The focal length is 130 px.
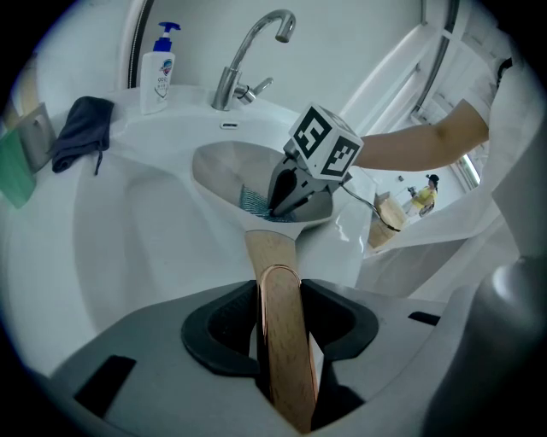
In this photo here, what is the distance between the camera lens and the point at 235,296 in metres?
0.07

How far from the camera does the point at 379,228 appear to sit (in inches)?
61.10

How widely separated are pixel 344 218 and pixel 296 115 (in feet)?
1.83

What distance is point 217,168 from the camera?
0.29m

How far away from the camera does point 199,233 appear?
0.21 metres

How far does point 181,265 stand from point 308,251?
0.19m

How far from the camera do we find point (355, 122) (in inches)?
38.15

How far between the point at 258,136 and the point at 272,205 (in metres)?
0.25

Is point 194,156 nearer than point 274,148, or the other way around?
point 194,156

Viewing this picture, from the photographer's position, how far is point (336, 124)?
115 millimetres

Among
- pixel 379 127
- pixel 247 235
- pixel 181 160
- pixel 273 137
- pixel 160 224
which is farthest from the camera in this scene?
pixel 379 127

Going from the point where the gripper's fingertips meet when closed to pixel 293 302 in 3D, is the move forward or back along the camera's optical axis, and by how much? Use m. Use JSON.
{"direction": "back", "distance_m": 0.028}

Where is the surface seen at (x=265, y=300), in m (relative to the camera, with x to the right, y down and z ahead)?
(-0.008, 0.057, 0.079)

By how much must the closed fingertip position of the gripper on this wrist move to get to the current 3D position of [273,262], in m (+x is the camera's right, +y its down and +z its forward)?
(-0.010, -0.014, 0.000)

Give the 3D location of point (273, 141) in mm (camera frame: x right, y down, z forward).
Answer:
(-10, -265, 411)

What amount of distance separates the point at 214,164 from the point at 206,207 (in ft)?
0.38

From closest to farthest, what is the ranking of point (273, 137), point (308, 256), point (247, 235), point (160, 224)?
point (247, 235) → point (308, 256) → point (160, 224) → point (273, 137)

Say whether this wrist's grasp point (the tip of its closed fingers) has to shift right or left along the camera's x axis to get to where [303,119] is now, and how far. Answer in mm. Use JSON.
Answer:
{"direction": "right", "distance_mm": 28}

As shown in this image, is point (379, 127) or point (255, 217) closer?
point (255, 217)

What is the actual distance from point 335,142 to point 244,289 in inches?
6.35

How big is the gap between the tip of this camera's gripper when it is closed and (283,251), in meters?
0.02

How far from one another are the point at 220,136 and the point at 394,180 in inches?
110.65

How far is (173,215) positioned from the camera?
0.20 meters

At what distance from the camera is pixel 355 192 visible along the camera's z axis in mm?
382

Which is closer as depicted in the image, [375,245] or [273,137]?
[273,137]

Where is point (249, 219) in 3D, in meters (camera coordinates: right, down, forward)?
(-0.030, 0.003, 0.140)

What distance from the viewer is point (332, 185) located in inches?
7.66
